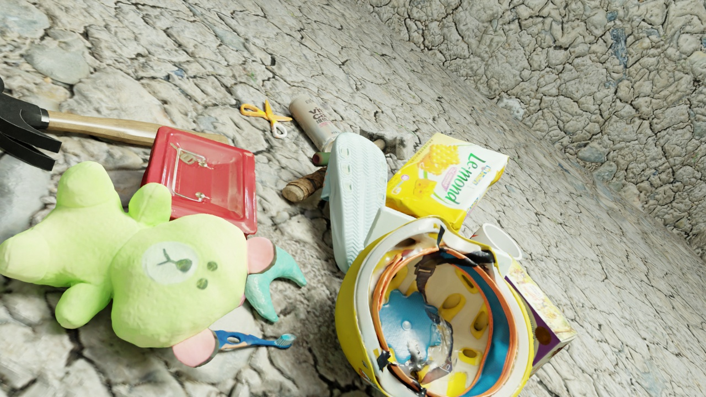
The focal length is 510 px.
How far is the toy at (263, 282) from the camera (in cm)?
60.6
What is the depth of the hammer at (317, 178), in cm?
89.3
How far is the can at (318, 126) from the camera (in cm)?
99.9
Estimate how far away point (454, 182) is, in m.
0.911
